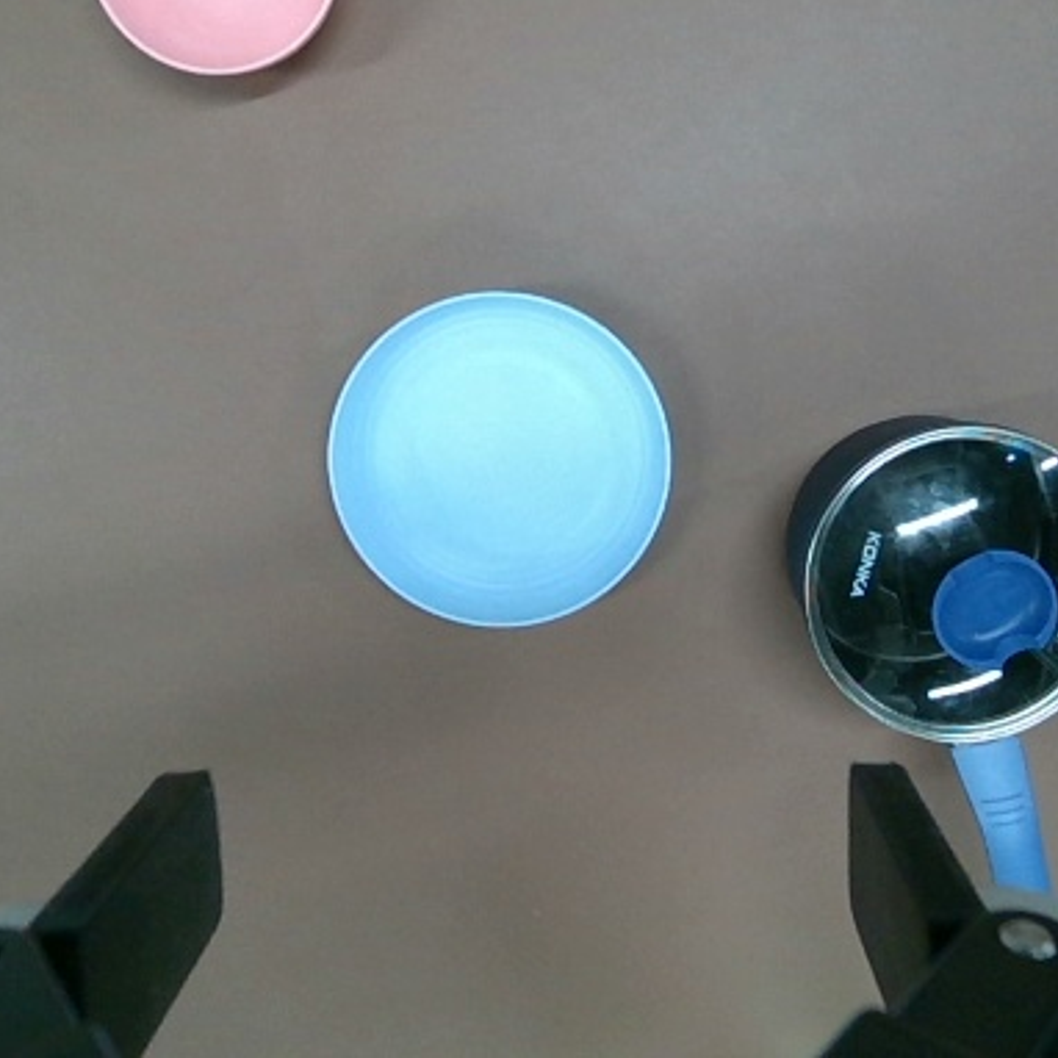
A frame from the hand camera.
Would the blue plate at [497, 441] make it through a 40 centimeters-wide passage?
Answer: yes
